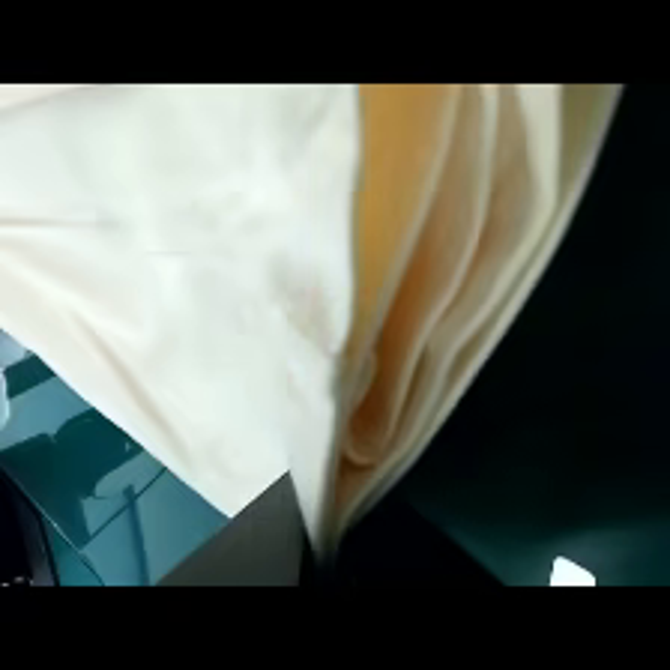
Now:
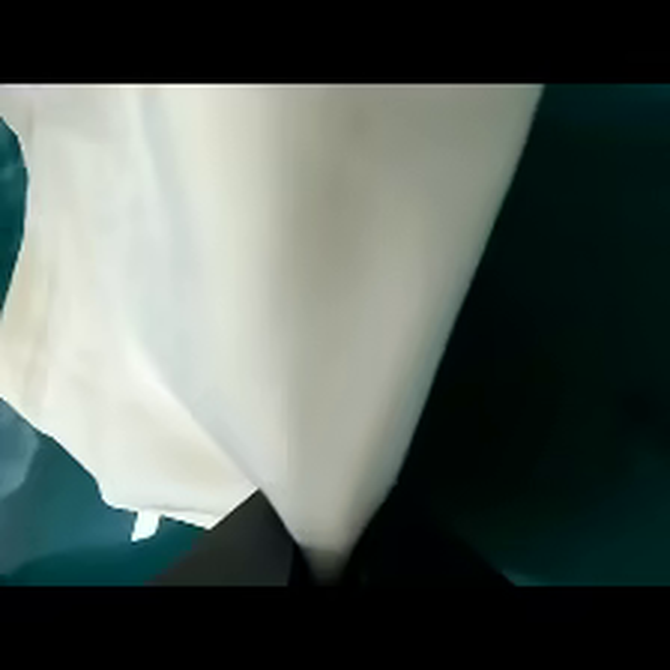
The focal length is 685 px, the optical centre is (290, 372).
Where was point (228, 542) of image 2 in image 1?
on the gripper
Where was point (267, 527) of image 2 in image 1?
on the gripper
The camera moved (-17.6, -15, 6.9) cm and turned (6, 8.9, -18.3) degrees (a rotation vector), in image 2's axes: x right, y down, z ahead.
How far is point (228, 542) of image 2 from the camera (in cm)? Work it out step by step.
In image 1: it moves with the camera, so can't triangulate
Depth: about 11.6 cm
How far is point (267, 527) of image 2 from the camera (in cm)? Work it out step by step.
In image 1: it moves with the camera, so can't triangulate
Depth: about 12.3 cm
